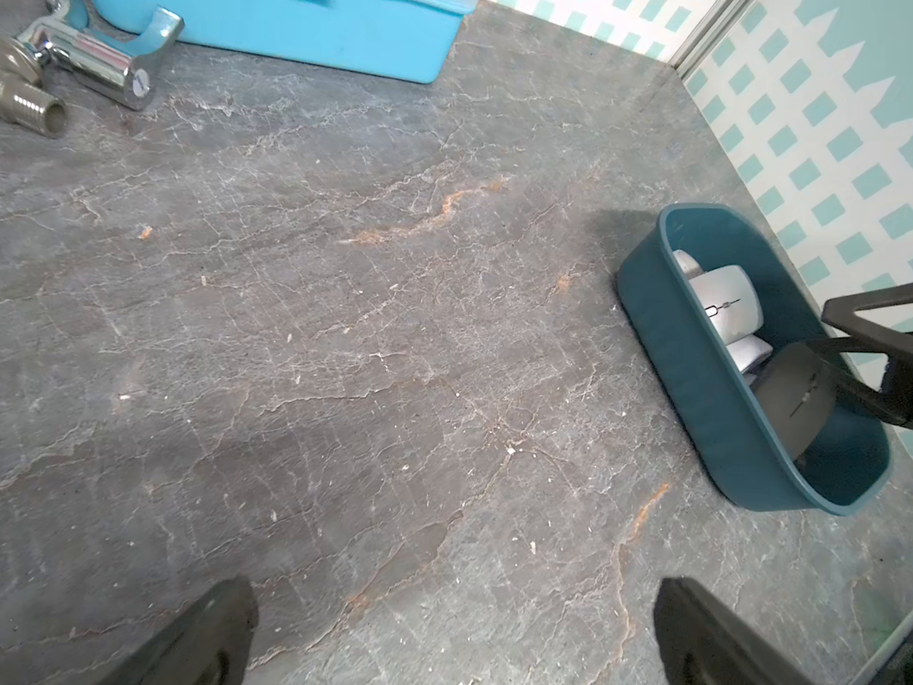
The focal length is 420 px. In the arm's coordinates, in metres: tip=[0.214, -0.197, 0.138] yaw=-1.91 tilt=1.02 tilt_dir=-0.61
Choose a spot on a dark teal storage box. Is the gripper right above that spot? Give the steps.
Dark teal storage box: pixel (759, 480)
Where the gripper would land: (340, 609)
Error right in the image ≈ 0.278 m
Error up in the image ≈ 0.075 m
Image right, in the arm's axes = (cos(yaw), sin(yaw)) = (cos(-1.91), sin(-1.91)) = (-0.333, -0.943)
Image up, in the arm's axes = (-sin(yaw), cos(yaw)) = (0.943, -0.333)
Move = error right · image right + error up · image up = 0.278 · (-0.333, -0.943) + 0.075 · (0.943, -0.333) = (-0.022, -0.287) m
Goal = tip + move = (0.214, -0.197) + (-0.022, -0.287) = (0.192, -0.484) m
Length of the move = √((-0.022)² + (-0.287)²) = 0.288 m
Lined up (within 0.02 m)? 0.288 ≥ 0.02, so no
